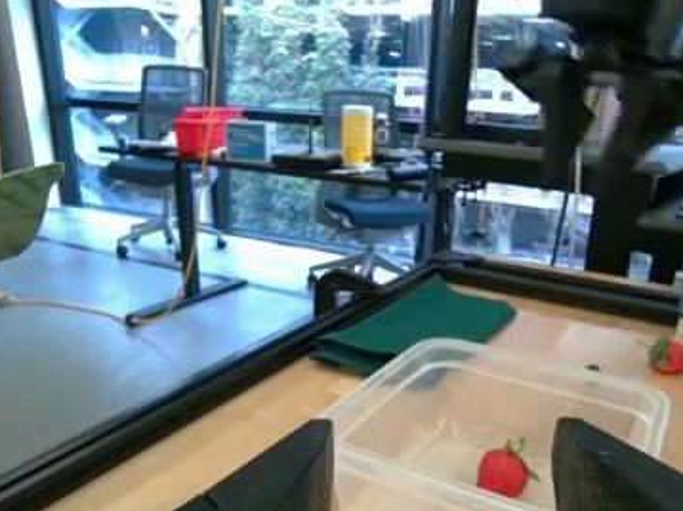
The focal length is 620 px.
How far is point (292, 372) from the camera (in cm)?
54.3
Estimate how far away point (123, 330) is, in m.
2.48
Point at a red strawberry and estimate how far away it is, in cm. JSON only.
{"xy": [506, 473], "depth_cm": 37.9}
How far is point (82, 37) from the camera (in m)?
3.53
